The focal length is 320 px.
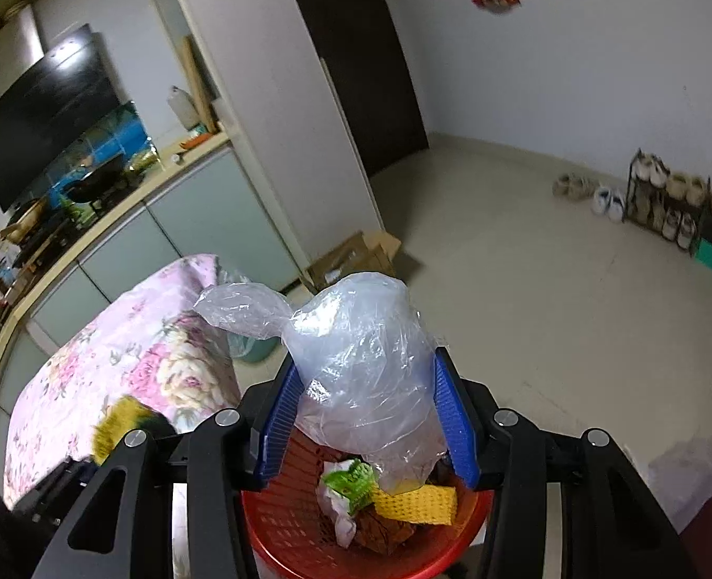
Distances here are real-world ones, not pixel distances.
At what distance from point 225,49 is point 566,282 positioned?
132.8cm

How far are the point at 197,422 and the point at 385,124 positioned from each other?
83.82 inches

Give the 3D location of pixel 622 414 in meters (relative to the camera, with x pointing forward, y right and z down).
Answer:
(0.614, 0.733, 0.356)

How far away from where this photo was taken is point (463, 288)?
1.149 metres

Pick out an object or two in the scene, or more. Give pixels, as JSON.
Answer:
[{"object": "crumpled clear plastic bag", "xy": [364, 369]}]

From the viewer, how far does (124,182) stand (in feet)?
3.513

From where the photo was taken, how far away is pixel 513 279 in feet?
3.575

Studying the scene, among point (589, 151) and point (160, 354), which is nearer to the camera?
point (160, 354)

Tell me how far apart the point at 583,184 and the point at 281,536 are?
1683mm

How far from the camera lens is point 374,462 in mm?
112

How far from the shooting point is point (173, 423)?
25.9 centimetres

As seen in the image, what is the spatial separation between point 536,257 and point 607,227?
1.371ft

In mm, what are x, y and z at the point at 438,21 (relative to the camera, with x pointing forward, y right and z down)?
(1352, 465, -1558)

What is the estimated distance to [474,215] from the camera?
4.682 feet

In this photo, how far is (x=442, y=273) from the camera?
1.239 m

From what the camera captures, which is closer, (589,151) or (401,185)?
(589,151)

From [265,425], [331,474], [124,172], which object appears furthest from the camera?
[124,172]

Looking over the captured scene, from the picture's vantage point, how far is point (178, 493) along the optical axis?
7.59 inches
